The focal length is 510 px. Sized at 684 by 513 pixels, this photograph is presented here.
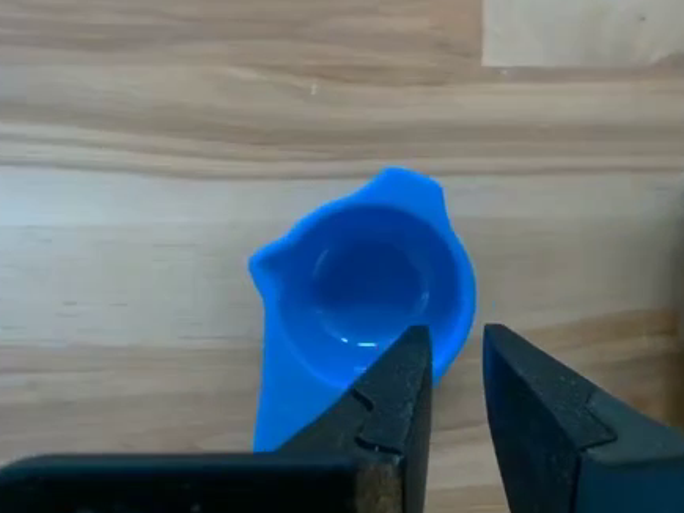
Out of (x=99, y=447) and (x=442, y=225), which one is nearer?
(x=442, y=225)

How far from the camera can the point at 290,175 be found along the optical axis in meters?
0.15

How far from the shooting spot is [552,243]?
0.15 m

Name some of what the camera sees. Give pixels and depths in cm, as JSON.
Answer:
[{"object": "blue cup", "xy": [365, 307], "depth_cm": 14.2}]

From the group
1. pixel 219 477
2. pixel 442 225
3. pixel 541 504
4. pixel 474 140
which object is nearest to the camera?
pixel 219 477

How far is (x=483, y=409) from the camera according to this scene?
16.0 centimetres

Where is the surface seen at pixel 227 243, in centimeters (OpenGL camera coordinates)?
(-3.3, 0.4, -15.8)

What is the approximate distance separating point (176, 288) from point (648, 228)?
147mm

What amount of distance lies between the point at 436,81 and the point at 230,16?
61 millimetres

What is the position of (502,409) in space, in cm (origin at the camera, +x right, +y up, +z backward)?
(2.8, -2.7, -8.6)

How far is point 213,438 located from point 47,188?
8.9 cm

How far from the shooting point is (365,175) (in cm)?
15.3

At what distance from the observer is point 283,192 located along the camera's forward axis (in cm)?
15.5

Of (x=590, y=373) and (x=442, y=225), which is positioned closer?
(x=442, y=225)

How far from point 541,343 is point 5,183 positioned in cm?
16.6

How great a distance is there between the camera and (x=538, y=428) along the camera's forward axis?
0.227 ft

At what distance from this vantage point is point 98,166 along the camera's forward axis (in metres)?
0.16

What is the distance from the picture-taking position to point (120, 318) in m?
0.16
